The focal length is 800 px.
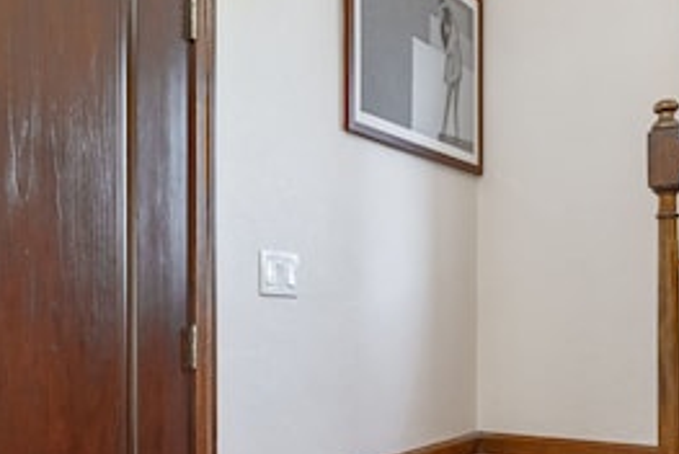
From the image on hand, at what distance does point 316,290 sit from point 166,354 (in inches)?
24.2

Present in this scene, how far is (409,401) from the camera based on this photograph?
282 cm

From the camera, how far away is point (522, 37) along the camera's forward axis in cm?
337

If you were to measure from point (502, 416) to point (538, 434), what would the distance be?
0.55 ft

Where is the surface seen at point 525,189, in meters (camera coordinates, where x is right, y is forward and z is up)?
(0.76, 3.30, 0.14)

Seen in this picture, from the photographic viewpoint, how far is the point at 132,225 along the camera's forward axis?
5.87 ft

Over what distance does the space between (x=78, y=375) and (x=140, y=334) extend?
0.18 meters

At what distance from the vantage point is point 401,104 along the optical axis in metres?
2.84

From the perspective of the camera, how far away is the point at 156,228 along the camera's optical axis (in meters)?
1.84

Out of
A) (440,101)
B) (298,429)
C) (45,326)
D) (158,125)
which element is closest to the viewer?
(45,326)

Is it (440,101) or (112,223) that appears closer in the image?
(112,223)

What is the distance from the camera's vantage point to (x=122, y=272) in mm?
1756

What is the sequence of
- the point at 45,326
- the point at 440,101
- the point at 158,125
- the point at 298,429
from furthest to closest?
the point at 440,101
the point at 298,429
the point at 158,125
the point at 45,326

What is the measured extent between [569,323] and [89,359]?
6.77ft

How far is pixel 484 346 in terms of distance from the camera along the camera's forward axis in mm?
3318

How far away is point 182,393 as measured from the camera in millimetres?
1865

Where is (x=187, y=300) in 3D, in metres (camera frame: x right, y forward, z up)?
(-0.37, 1.90, -0.18)

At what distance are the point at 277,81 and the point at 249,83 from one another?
0.12 metres

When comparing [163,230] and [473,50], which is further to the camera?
[473,50]

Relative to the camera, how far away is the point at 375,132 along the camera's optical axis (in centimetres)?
266

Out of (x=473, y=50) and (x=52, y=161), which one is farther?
(x=473, y=50)

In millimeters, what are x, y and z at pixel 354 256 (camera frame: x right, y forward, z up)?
(48, 2536, -102)

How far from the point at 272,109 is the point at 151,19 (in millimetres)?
451
